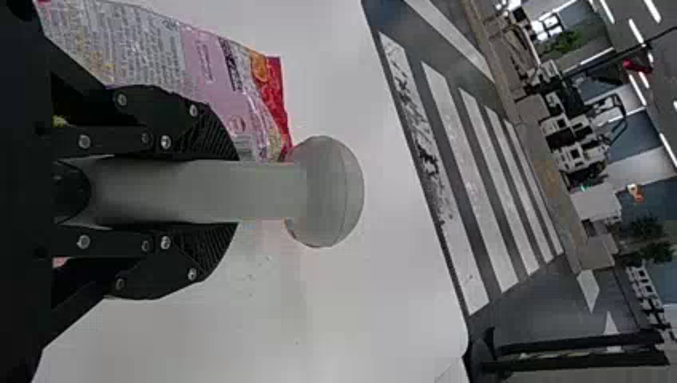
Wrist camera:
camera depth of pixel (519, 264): 3.47 m.
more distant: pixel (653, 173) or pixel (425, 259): Pixel (653, 173).
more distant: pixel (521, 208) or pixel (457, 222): Pixel (521, 208).
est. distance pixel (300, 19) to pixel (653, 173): 15.13 m.
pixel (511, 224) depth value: 3.75 m.
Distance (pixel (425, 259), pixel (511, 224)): 3.65 m.
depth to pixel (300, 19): 0.51 m.
